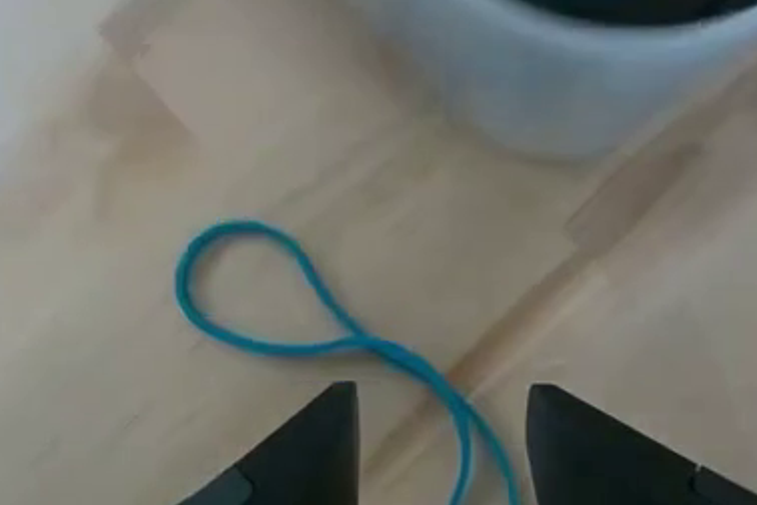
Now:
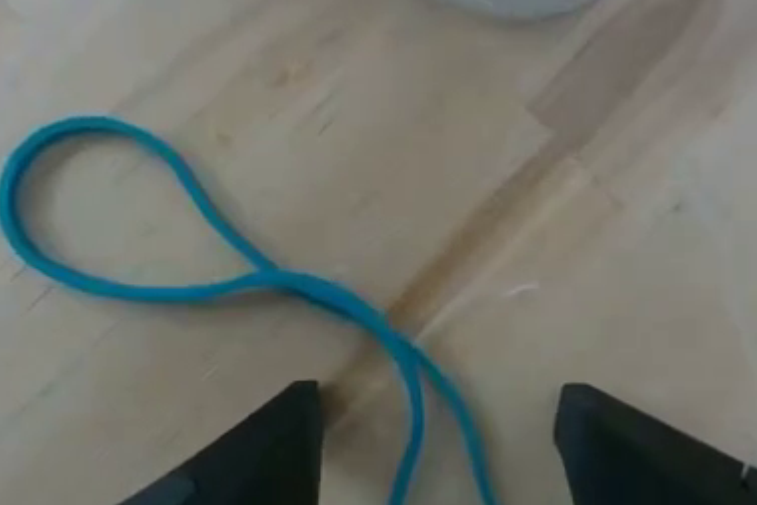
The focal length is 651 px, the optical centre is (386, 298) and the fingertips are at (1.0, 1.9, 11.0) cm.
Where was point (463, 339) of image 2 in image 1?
[506, 400]
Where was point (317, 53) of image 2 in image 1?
[405, 180]
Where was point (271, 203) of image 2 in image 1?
[367, 286]
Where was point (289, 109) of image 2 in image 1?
[384, 219]
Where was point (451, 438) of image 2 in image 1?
[495, 480]
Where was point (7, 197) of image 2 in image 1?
[181, 274]
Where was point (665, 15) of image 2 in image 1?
[670, 159]
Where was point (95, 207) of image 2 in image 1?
[240, 284]
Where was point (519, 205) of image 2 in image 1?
[553, 298]
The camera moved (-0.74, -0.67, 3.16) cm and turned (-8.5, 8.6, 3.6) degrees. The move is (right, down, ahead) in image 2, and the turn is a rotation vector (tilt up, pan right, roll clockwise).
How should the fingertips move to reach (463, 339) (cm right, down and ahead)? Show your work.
Same point in image 1: (506, 400)
Lens distortion: small
Corrected for the turn = (506, 400) rotated by (8.5, -8.6, -3.6) degrees = (409, 297)
Shift in x = 409 − 463 = -54 px
Pixels from centre = 409 − 386 = 23 px
Depth = (focal length × move right − pixels from centre × move ahead) ÷ shift = (651 × (-0.74) − 23 × 3.16) ÷ (-54) = (-481.74 − 72.68) ÷ (-54) = -554.42 ÷ (-54) = 10.3 cm
Right of the camera = (x − centre x) × depth ÷ focal length = (463 − 386) × 10.3 ÷ 651 = 1.2 cm
Down from the camera = (y − centre y) × depth ÷ focal length = (339 − 298) × 10.3 ÷ 651 = 0.6 cm
From the fingertips = (right, down, depth) − fingertips = (1.2, 0.6, 10.3) − (1.0, 1.9, 11.0) = (0.2, -1.3, -0.7) cm
Would closing now pinch that exact spot? maybe
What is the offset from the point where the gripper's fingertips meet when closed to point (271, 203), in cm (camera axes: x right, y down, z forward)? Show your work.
Same point in image 1: (367, 286)
Lens distortion: small, but there's too little parallax to triangulate reliably
Estimated depth ≈ 10.0 cm
Right of the camera = (x − centre x) × depth ÷ focal length = (271 − 386) × 10.0 ÷ 651 = -1.8 cm
Down from the camera = (y − centre y) × depth ÷ focal length = (203 − 298) × 10.0 ÷ 651 = -1.5 cm
From the fingertips = (right, down, depth) − fingertips = (-1.8, -1.5, 10.0) − (1.0, 1.9, 11.0) = (-2.8, -3.4, -1.0) cm
Would closing now pinch that exact spot? no
